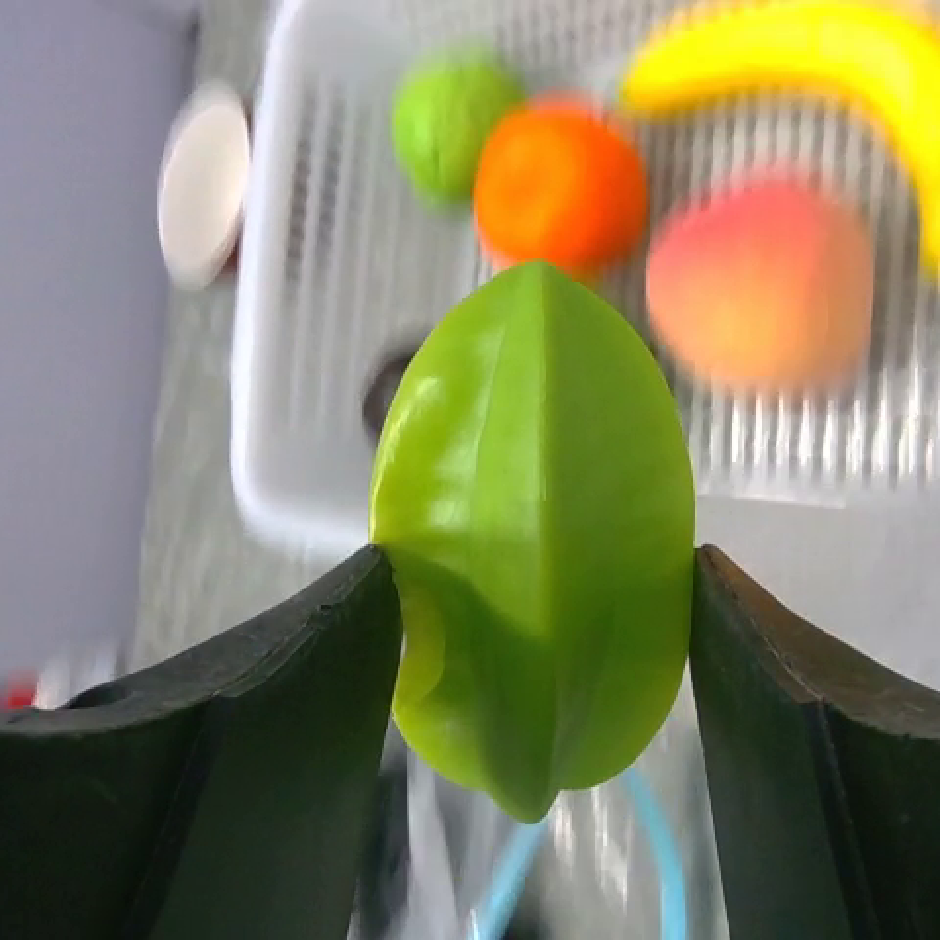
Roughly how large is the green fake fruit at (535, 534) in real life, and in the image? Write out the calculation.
Real size ≈ 8.8 cm
Edge pixels: (501, 275), (568, 787)
Apparent size = sqrt((568 - 501)^2 + (787 - 275)^2) = 516 px
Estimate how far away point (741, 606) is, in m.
0.108
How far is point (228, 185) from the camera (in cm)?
51.6
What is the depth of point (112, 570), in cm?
65.7
